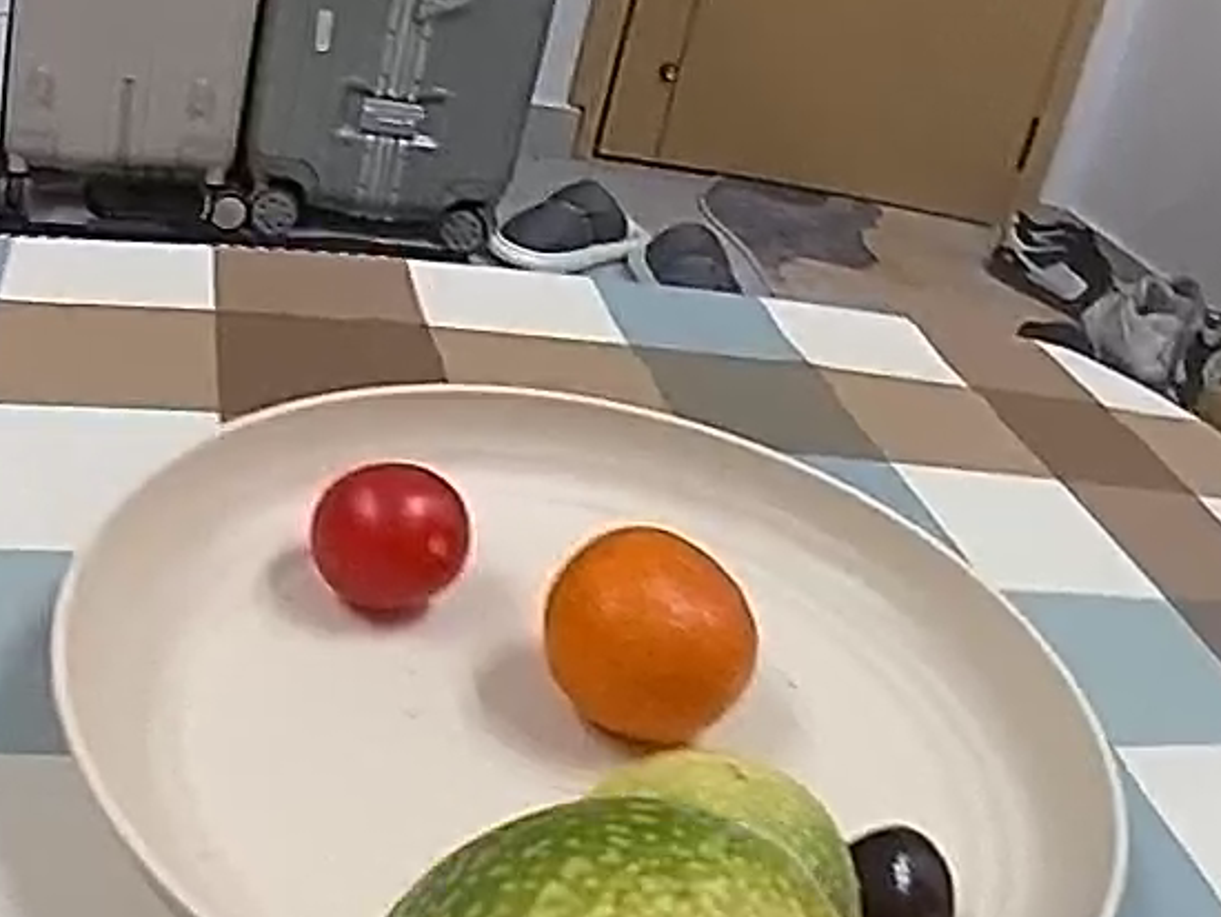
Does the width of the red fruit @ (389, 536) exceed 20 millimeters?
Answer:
Yes.
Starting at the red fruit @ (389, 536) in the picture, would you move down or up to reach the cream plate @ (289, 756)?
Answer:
Down.
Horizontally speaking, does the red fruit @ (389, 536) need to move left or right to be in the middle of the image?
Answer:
Right.
